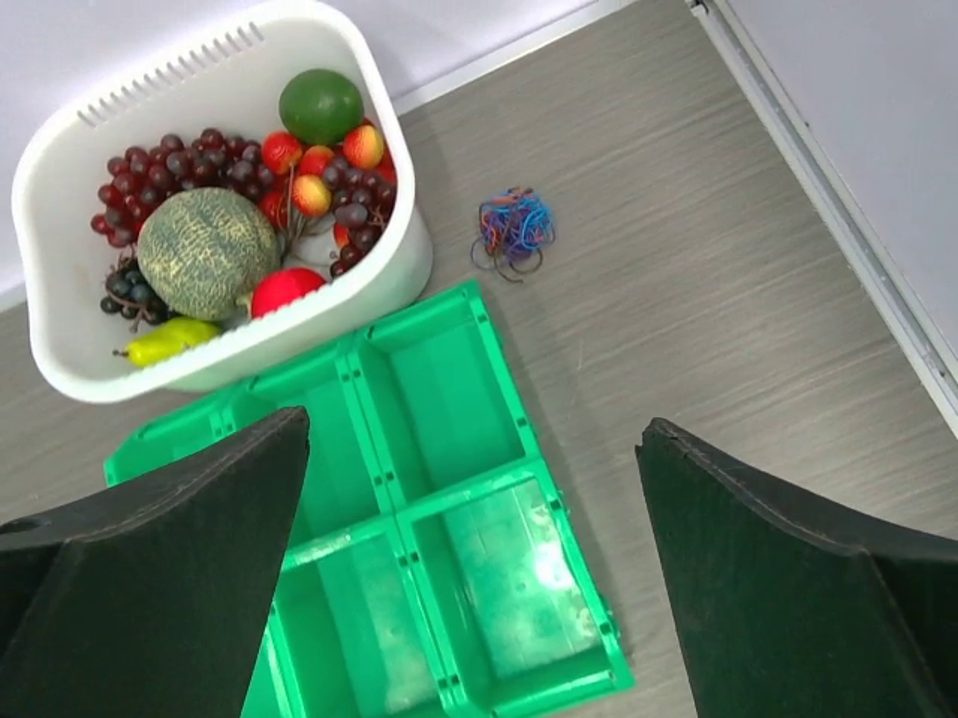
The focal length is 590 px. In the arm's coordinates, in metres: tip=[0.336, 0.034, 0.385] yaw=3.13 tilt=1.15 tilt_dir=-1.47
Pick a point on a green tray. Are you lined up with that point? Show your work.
Green tray: at (437, 594)
Spot straight below the gripper: (582, 488)
Offset right in the image ~ -0.101 m
Offset up in the image ~ -0.079 m
Image right, in the arm's axes = (cos(yaw), sin(yaw)) = (cos(3.13), sin(3.13)) = (-1.000, 0.012)
Image up, in the arm's axes = (-sin(yaw), cos(yaw)) = (-0.012, -1.000)
Move = offset right * image right + offset up * image up = -0.101 * (-1.000, 0.012) + (-0.079) * (-0.012, -1.000) = (0.102, 0.078) m
Goal = tip + move = (0.336, 0.034) + (0.102, 0.078) = (0.438, 0.112) m
Distance to move = sqrt(0.102**2 + 0.078**2) = 0.128 m
Lined up (within 0.02 m)? 0.128 >= 0.02, so no
